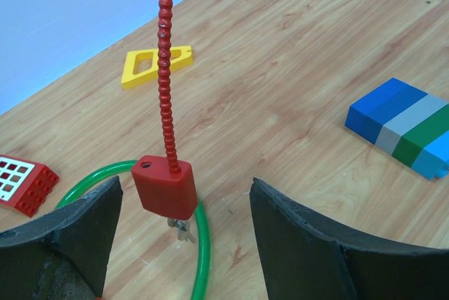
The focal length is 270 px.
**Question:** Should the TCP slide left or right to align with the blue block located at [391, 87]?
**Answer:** Right

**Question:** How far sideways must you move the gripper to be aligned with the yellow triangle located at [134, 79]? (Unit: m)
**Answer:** 0.092 m left

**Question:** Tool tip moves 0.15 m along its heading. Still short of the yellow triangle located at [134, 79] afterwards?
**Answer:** Yes

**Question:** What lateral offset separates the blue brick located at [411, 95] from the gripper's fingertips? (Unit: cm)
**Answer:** 23.0 cm right

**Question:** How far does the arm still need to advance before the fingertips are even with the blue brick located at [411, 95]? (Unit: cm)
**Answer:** Approx. 13.9 cm

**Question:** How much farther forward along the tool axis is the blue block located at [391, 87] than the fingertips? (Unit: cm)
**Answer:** Approx. 15.5 cm

